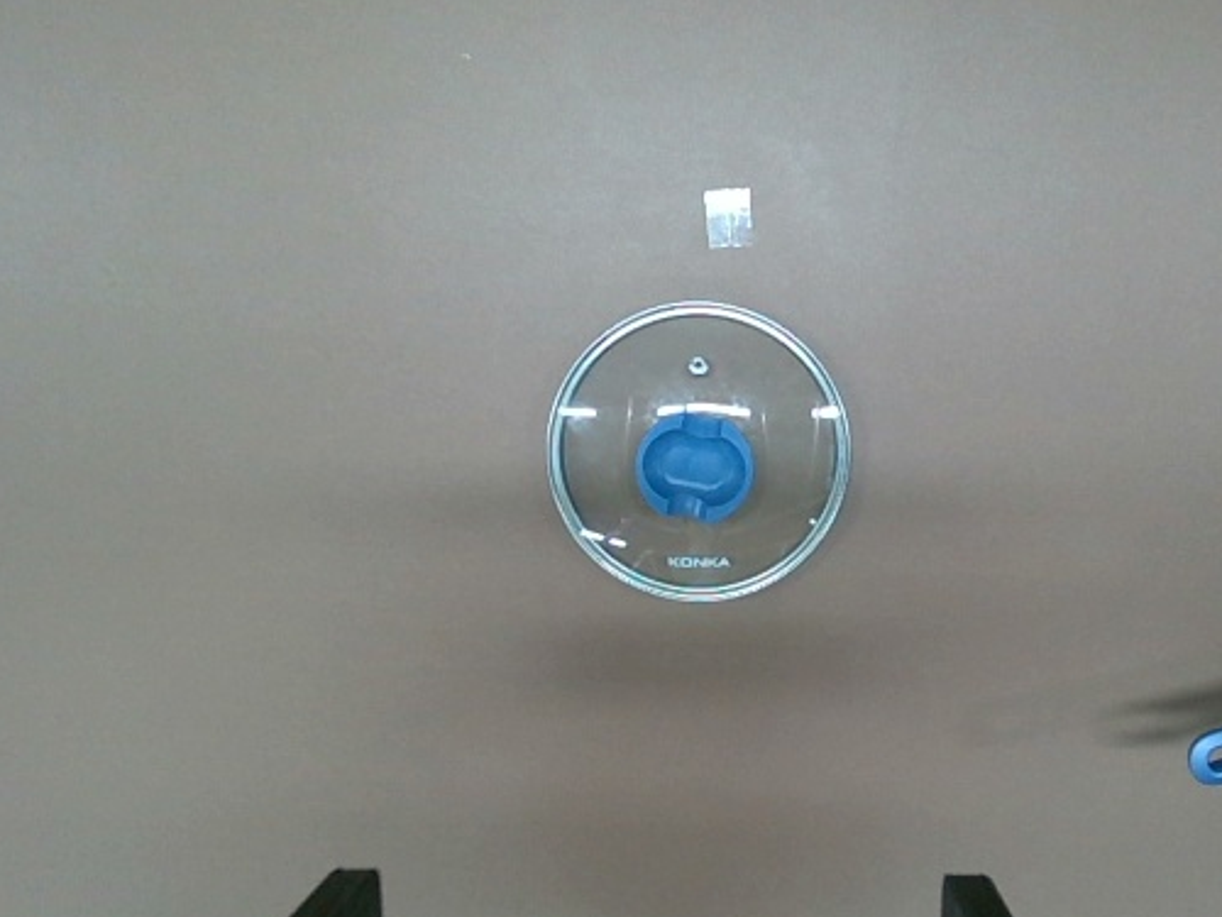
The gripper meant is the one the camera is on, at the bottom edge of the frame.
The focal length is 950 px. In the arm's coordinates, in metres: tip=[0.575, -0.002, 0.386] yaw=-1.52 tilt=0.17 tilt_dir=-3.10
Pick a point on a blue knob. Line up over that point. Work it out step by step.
Blue knob: pixel (695, 456)
Going straight down, the gripper lands at: (706, 490)
Offset right in the picture ~ -0.006 m
Offset up in the picture ~ 0.017 m
Picture right, in the arm's axes = (cos(yaw), sin(yaw)) = (cos(-1.52), sin(-1.52)) = (0.051, -0.999)
Picture up, in the arm's axes = (-sin(yaw), cos(yaw)) = (0.999, 0.051)
Move = offset right * picture right + offset up * picture up = -0.006 * (0.051, -0.999) + 0.017 * (0.999, 0.051) = (0.017, 0.007) m
Target = tip + move = (0.575, -0.002) + (0.017, 0.007) = (0.592, 0.005) m
Distance to move = sqrt(0.017**2 + 0.007**2) = 0.018 m
Lined up already (within 0.02 m)? 0.018 < 0.02, so yes
